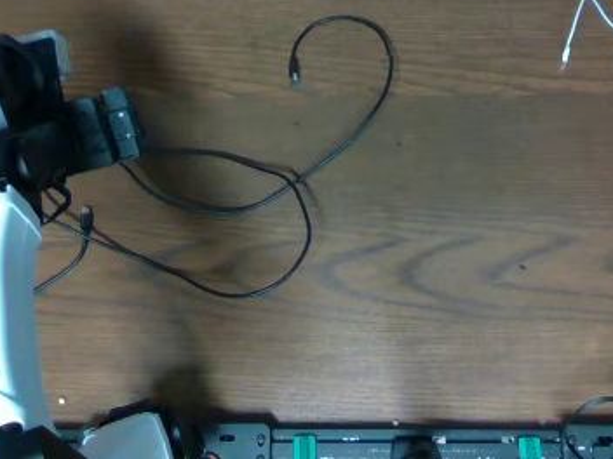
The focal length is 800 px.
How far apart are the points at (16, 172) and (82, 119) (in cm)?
17.0
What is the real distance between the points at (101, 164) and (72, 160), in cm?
2.7
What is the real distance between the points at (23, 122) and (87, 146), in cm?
6.4
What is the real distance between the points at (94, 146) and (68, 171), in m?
0.034
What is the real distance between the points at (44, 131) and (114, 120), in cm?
8.0
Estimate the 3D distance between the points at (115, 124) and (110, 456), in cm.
29.1
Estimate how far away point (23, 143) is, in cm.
56.1
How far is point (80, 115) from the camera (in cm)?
70.6
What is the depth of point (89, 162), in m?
0.714
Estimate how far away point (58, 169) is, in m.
0.670
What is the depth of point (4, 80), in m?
0.613
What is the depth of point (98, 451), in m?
0.587
